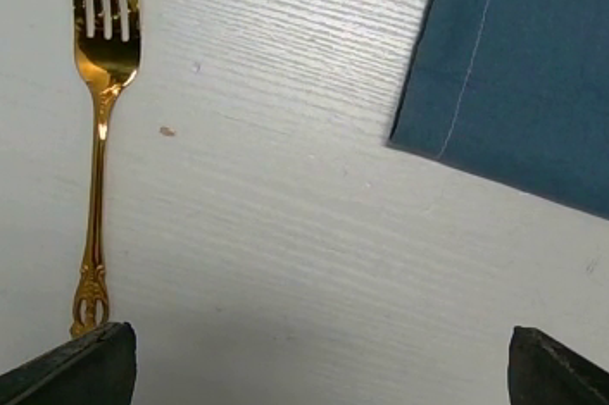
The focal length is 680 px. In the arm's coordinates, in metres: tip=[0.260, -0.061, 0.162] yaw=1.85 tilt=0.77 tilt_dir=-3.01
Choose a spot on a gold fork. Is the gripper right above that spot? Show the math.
Gold fork: pixel (99, 102)
Where the gripper would land: (283, 259)
Gap right in the image ≈ -0.076 m
Gap up in the image ≈ 0.066 m
Image right, in the arm's axes = (cos(yaw), sin(yaw)) = (cos(1.85), sin(1.85)) = (-0.276, 0.961)
Image up, in the arm's axes = (-sin(yaw), cos(yaw)) = (-0.961, -0.276)
Move = gap right · image right + gap up · image up = -0.076 · (-0.276, 0.961) + 0.066 · (-0.961, -0.276) = (-0.042, -0.091) m
New position = tip + move = (0.260, -0.061) + (-0.042, -0.091) = (0.218, -0.152) m
Distance to move = √((-0.042)² + (-0.091)²) = 0.100 m
Lined up (within 0.02 m)? 0.100 ≥ 0.02, so no
